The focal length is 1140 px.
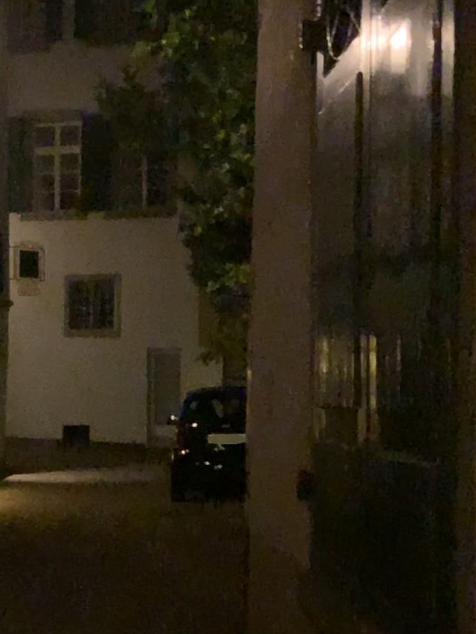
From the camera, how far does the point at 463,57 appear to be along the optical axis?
2.40m

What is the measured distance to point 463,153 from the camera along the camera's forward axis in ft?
7.81

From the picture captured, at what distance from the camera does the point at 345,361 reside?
3.35 metres

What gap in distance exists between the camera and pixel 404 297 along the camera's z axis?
2.77m

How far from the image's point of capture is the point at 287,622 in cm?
441

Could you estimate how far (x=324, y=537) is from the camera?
11.6 feet
